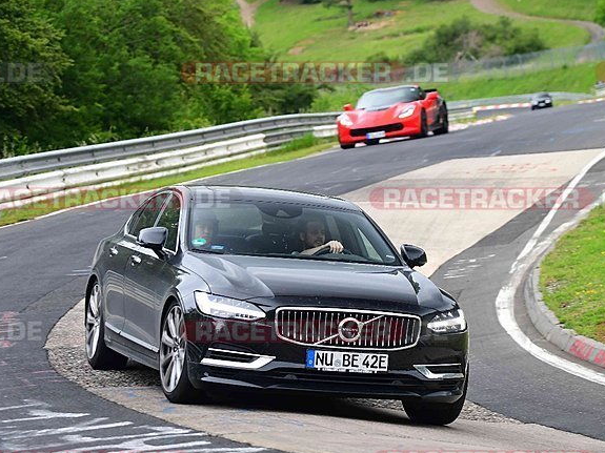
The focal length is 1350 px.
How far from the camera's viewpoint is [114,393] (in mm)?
9622

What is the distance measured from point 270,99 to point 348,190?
37719mm

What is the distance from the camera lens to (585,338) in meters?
13.0

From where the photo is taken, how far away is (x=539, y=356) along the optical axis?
12.8 metres

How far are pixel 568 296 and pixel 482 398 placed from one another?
452 cm

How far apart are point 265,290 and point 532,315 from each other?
6.54 metres

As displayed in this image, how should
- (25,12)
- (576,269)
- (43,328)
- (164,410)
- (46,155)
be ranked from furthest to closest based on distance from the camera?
1. (25,12)
2. (46,155)
3. (576,269)
4. (43,328)
5. (164,410)

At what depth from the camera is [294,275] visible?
9.28m

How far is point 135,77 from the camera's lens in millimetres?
43454

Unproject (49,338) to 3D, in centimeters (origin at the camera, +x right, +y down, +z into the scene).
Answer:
(-237, 106, 1269)

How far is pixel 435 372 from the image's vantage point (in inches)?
361

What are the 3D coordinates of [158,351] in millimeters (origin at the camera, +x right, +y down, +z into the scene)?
(-1029, 894, 9643)

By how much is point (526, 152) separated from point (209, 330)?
22.4m

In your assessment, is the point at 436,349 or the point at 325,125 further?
the point at 325,125

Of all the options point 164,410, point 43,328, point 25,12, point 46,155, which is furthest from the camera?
point 25,12

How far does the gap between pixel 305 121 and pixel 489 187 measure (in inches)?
709

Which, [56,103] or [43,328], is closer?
[43,328]

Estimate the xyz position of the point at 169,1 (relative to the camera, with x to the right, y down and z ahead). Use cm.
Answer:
(-481, -816, 4898)

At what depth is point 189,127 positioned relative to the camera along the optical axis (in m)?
46.2

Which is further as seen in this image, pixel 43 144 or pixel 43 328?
pixel 43 144

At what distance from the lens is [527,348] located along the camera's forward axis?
13.3 m

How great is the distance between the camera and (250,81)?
6021 cm

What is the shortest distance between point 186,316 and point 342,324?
1042 mm
